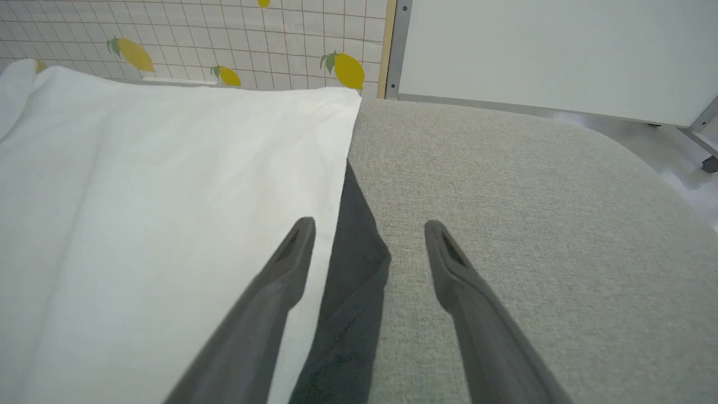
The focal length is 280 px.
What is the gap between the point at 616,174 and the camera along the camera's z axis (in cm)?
23.3

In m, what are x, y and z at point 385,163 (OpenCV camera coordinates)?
(0.020, -0.028, 0.201)

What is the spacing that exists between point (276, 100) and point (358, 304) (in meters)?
0.197

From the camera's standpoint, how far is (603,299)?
0.139 m

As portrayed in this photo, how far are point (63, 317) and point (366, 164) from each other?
174 mm

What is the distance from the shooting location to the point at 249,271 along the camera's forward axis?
129mm

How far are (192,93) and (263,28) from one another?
1.781ft

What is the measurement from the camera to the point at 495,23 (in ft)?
2.521

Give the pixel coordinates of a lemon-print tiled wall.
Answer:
[196, 39]

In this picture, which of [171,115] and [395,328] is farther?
[171,115]

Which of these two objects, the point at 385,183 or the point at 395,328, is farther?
the point at 385,183

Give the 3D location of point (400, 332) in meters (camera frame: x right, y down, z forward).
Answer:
(0.018, 0.056, 0.118)

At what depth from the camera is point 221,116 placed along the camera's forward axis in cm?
22.6

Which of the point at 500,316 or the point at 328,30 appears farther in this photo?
the point at 328,30

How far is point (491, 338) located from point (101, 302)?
0.151 m

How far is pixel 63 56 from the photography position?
0.750 m

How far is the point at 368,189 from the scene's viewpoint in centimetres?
17.9

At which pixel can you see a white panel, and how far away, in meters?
[561,51], 0.807 meters

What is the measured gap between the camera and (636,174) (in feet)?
0.794
